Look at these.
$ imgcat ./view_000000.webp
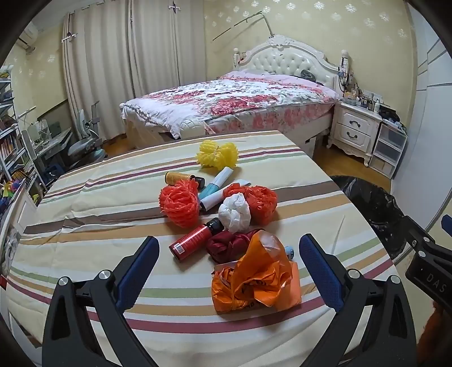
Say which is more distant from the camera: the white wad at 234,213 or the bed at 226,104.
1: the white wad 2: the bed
2
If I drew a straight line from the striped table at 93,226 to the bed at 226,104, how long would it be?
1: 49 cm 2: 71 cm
2
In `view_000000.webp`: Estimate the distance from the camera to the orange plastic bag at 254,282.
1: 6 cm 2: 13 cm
2
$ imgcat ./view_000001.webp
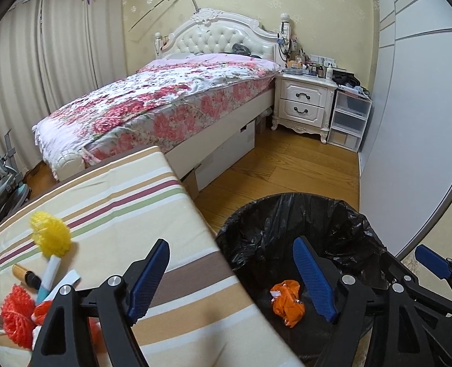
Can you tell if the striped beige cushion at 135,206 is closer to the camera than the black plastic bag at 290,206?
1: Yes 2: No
1
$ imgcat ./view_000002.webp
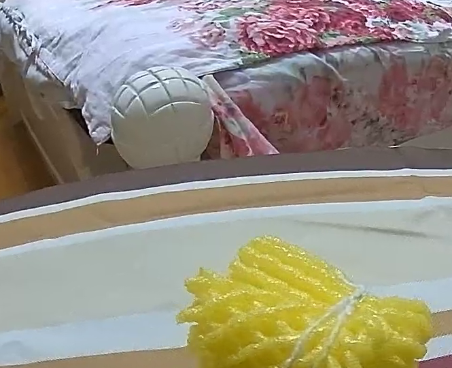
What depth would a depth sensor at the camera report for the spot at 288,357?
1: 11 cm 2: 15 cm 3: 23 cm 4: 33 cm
1
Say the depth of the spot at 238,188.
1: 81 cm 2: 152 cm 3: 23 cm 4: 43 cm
3
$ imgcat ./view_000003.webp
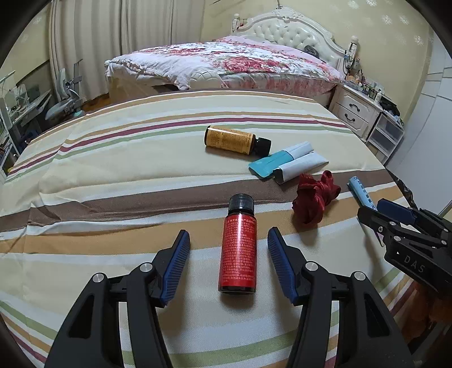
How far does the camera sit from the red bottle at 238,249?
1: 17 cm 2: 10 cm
2
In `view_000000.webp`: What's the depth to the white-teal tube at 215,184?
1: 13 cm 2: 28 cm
2
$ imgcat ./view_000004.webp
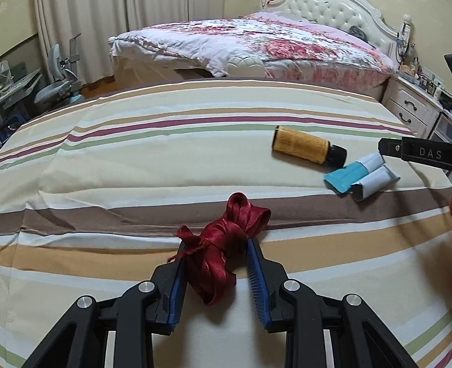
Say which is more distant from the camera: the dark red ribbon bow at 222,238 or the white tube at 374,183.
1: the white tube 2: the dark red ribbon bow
1
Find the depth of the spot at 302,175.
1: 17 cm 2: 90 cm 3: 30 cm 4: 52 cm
1
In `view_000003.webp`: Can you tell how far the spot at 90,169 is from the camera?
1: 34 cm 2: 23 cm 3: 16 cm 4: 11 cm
3
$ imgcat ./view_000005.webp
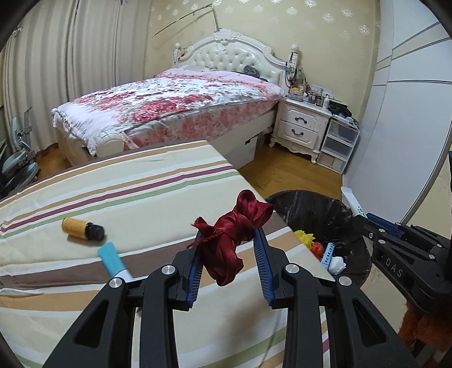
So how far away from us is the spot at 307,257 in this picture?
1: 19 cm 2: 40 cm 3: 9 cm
1
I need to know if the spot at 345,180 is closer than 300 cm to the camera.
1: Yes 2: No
1
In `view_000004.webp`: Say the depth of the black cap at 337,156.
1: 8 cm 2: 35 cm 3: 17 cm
3
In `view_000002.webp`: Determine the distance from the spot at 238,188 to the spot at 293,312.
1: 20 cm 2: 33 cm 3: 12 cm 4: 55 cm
3
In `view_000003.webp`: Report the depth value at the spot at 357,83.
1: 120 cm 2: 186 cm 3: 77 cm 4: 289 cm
1
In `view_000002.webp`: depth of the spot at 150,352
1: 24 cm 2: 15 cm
2
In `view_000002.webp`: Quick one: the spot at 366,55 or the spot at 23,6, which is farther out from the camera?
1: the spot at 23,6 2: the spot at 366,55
1
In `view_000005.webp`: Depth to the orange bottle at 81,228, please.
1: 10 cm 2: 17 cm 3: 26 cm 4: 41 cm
2
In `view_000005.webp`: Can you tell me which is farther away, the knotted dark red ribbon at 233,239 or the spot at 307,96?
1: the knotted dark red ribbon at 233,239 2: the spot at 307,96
2
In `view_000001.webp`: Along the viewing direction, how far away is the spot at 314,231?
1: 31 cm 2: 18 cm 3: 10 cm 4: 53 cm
1
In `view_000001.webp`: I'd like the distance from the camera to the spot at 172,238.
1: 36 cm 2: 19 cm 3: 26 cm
2
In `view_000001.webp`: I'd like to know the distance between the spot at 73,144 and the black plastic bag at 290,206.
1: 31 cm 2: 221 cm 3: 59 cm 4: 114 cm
3
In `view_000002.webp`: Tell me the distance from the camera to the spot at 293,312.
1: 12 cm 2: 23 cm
1
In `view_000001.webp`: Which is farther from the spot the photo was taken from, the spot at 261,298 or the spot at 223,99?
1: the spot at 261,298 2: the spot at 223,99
2
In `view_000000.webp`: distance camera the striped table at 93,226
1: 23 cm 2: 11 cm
1
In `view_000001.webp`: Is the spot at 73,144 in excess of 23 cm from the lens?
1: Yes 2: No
1
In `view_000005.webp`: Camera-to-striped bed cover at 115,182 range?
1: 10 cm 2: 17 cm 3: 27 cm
3
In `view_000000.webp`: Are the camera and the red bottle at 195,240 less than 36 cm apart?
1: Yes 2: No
1
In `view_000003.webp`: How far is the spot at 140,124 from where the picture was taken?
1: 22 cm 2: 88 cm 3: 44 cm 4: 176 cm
1
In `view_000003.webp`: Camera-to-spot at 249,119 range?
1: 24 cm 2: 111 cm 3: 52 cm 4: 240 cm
1
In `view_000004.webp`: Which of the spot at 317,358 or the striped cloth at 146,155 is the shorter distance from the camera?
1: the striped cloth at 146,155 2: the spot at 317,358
2
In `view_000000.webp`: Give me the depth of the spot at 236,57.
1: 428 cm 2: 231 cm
2
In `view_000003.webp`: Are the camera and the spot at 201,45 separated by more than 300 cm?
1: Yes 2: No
2
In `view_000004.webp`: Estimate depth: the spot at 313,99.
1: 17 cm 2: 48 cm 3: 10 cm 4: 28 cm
4
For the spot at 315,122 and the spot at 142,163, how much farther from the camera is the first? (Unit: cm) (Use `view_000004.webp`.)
6 cm.
